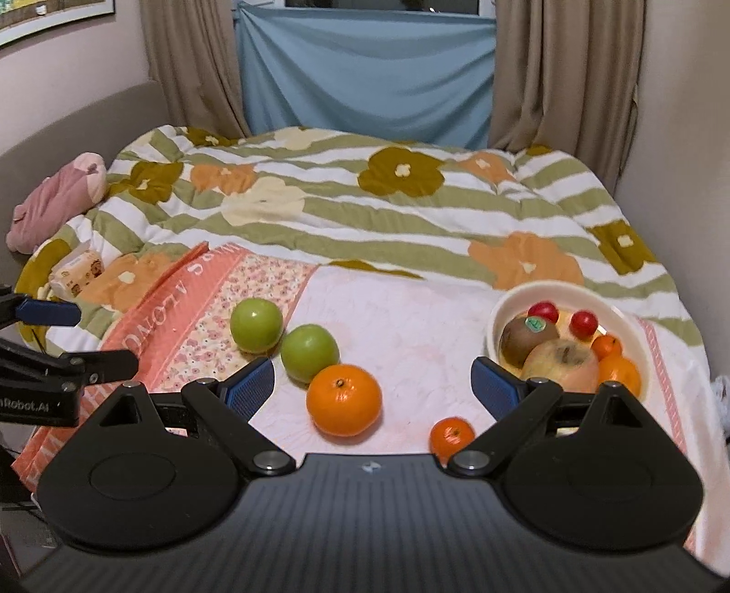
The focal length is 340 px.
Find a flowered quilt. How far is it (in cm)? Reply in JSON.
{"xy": [365, 215], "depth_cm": 84.4}
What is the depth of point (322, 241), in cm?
80.0
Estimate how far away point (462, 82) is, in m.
1.249
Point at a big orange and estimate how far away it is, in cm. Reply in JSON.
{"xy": [343, 400], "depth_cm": 24.7}
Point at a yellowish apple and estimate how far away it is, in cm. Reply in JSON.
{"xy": [560, 363], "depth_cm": 24.2}
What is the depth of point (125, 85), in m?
1.038
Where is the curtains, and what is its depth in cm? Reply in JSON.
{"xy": [561, 69], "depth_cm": 89.6}
